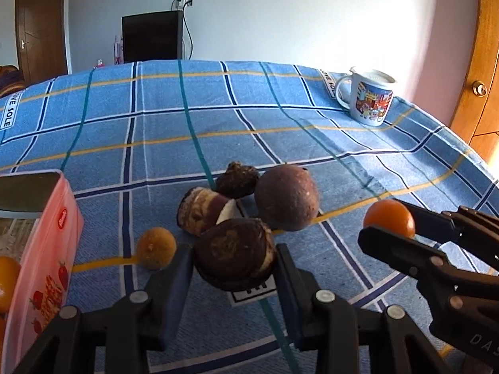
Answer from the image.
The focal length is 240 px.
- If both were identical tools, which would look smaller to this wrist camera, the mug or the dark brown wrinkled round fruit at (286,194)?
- The mug
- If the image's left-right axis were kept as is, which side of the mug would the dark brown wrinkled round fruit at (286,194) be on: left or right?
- Left
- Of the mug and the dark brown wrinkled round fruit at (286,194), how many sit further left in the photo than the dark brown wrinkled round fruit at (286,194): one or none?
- None
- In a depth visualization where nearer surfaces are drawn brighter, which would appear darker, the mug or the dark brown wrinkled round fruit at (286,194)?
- The mug
